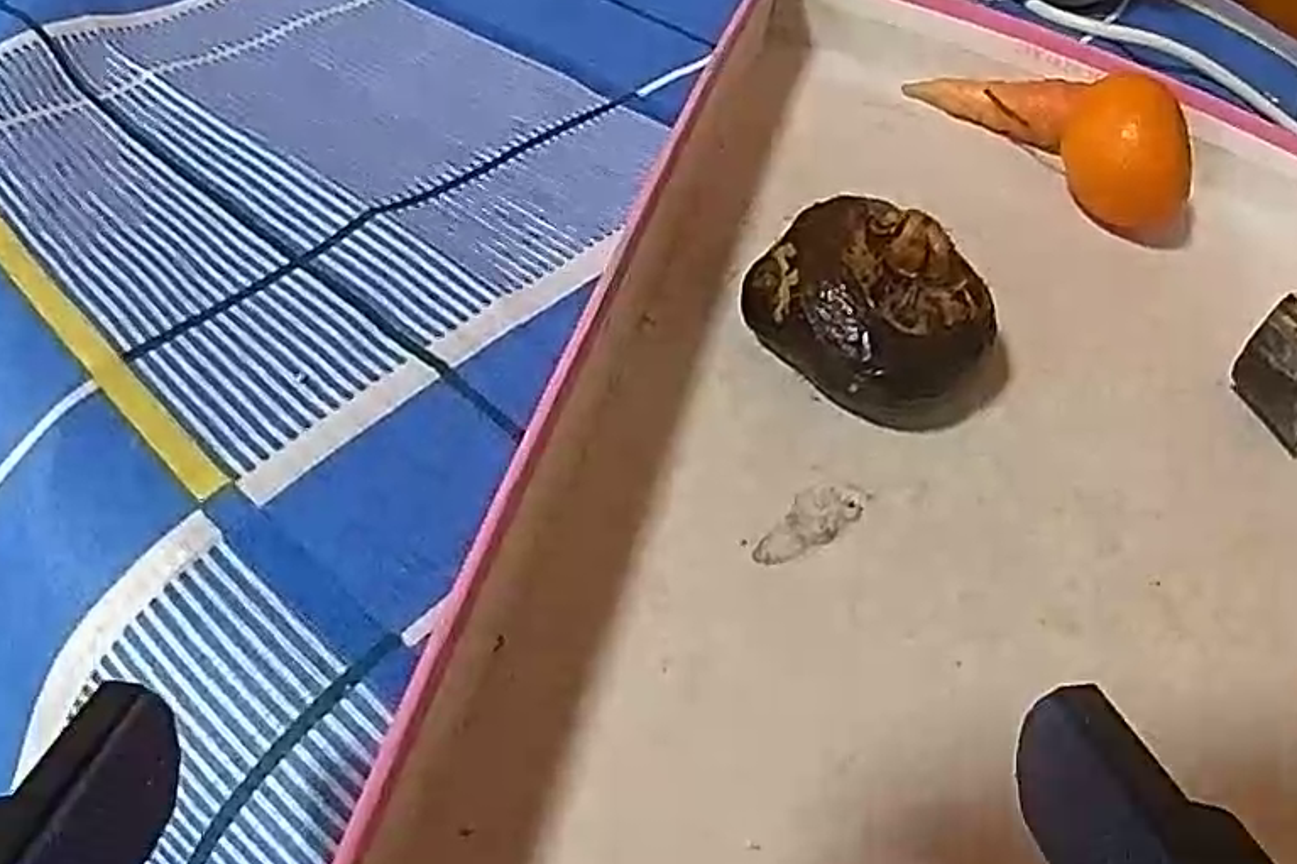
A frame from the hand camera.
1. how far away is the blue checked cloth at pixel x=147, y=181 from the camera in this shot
around 22.2 cm
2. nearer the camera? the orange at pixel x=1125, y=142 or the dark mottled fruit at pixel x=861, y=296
the dark mottled fruit
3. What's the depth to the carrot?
around 27.4 cm
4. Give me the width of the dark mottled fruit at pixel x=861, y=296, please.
around 4.4 cm
